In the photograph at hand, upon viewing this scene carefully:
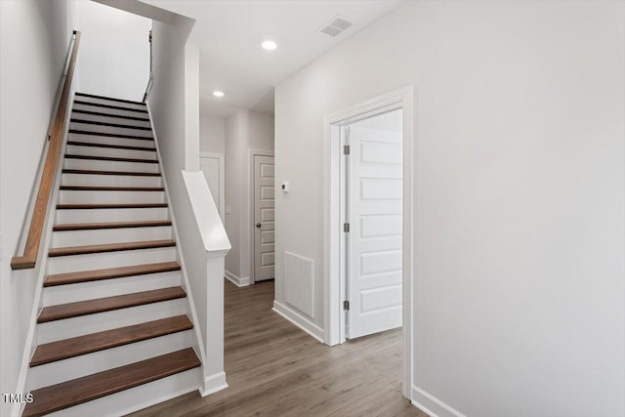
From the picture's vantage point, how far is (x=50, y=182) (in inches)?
75.1

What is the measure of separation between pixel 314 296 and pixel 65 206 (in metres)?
2.47

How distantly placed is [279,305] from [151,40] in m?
4.33

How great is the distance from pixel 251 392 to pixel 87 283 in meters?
1.51

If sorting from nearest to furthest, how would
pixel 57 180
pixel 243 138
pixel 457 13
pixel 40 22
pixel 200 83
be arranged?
1. pixel 457 13
2. pixel 40 22
3. pixel 57 180
4. pixel 200 83
5. pixel 243 138

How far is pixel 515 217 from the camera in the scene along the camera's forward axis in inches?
60.1

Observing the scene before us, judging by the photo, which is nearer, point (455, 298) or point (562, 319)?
point (562, 319)

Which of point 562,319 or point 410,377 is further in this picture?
point 410,377

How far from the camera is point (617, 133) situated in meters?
1.20

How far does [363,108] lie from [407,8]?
0.71 m

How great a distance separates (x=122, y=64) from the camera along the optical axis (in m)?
5.64

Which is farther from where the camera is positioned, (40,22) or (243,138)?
(243,138)

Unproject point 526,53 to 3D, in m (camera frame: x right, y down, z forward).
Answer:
(1.03, -0.75, 1.47)

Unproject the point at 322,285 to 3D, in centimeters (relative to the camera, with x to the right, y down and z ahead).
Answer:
(10, 75, 296)

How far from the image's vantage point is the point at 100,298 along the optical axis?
7.90 feet

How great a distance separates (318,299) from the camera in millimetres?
3014

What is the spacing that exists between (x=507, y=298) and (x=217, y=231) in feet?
6.09

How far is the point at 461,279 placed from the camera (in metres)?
1.78

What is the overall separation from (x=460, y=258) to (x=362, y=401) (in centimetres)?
118

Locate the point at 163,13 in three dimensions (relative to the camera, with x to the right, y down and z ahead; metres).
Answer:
(-1.38, -1.81, 2.84)

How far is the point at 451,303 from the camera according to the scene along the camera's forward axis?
6.00 feet

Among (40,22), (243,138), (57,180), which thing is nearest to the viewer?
(40,22)

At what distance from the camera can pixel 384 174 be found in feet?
10.0
